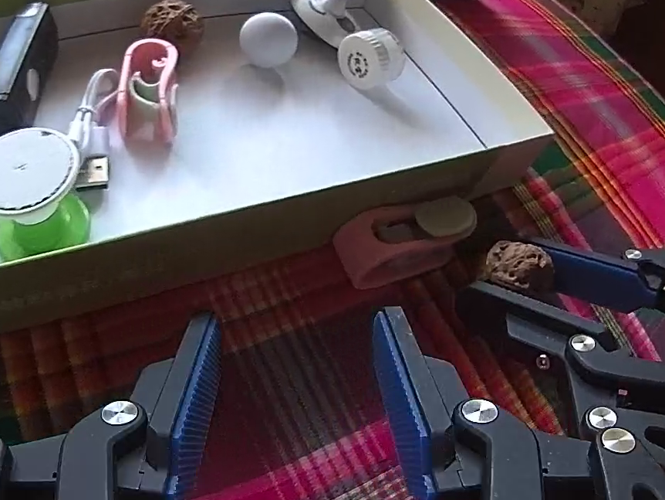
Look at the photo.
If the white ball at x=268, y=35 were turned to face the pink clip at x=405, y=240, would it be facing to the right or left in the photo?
right
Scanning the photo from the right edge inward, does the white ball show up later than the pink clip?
yes
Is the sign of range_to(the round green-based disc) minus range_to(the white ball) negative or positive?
negative
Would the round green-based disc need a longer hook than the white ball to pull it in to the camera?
no
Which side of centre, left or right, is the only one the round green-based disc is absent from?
right
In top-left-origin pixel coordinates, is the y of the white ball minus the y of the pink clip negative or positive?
negative
